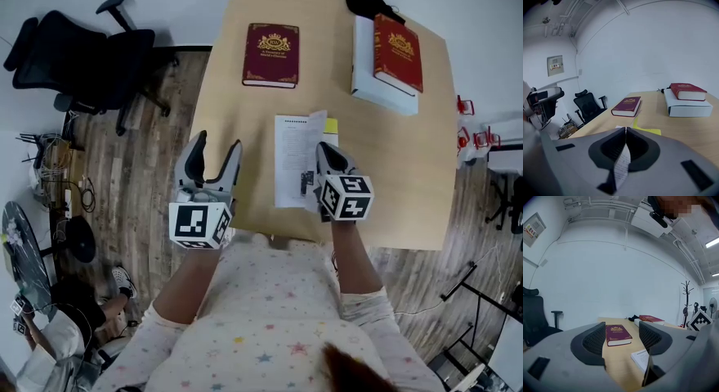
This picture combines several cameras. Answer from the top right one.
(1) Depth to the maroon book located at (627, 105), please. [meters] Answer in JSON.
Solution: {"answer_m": 0.370}
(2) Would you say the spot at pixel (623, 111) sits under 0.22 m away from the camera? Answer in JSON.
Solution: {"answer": false}
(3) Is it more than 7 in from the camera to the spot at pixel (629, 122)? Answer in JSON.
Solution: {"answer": true}
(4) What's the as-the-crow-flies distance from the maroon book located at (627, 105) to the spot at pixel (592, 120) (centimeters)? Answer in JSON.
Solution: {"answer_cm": 27.0}
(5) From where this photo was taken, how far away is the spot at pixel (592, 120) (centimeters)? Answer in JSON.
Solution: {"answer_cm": 38.4}
